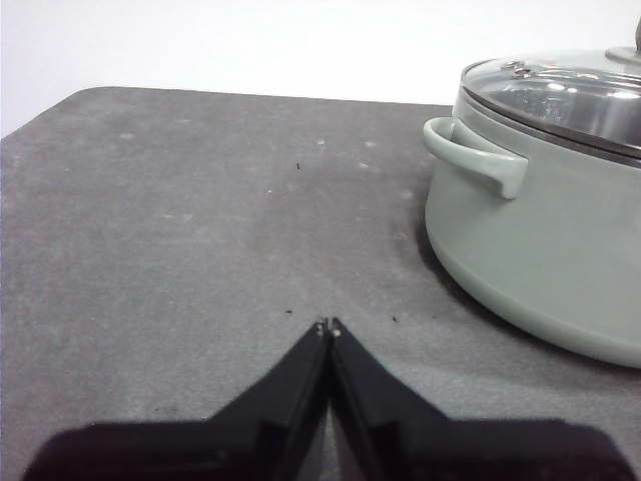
> Give me the range from the camera to the surface at <484, 84>. In mm, please.
309 mm
> If you measured from the camera, would the surface at <59, 277> or the surface at <409, 111> be closer?
the surface at <59, 277>
> If you measured straight from the surface at <484, 84> to the surface at <59, 277> with a ruler, what would you get in mm?
326 mm
> What depth does the camera see the surface at <112, 262> at in mm?
344 mm
